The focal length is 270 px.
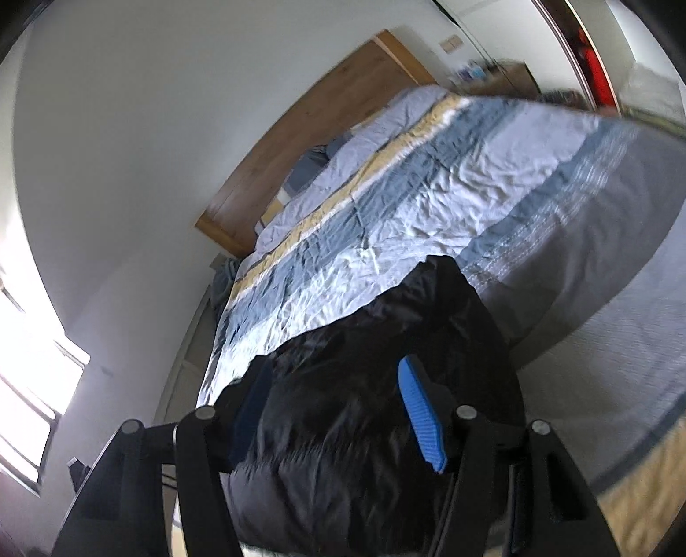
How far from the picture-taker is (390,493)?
169 mm

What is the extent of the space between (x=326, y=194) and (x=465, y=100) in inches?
31.88

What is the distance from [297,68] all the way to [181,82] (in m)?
0.785

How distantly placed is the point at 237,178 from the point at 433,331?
1690 mm

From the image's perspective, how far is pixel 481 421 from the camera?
0.065m

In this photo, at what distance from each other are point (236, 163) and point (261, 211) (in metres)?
0.373

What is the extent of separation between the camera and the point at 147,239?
174.9 cm

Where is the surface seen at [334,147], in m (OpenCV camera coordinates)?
(-0.046, -0.767, 1.446)

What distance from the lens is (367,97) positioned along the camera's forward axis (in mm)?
1338

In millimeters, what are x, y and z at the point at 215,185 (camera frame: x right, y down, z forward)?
(-862, -644, 1614)

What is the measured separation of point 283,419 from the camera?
25.5 centimetres

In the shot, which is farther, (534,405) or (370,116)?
(370,116)

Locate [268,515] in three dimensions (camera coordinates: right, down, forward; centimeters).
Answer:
(-8.2, 26.8, 20.8)

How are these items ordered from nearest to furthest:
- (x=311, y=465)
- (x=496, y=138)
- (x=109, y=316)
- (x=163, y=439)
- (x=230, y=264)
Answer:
(x=163, y=439)
(x=311, y=465)
(x=496, y=138)
(x=109, y=316)
(x=230, y=264)

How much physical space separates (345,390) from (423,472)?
0.369ft

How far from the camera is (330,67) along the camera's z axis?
123.8cm

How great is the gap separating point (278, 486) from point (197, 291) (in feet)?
6.824

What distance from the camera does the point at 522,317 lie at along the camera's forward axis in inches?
11.72

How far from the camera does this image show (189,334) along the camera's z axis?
1685mm

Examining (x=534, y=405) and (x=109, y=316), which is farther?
(x=109, y=316)

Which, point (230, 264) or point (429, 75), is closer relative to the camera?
point (429, 75)

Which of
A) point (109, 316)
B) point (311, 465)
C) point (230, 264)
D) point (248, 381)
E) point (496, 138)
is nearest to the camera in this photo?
point (248, 381)

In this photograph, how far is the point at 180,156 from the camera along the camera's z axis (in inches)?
57.86
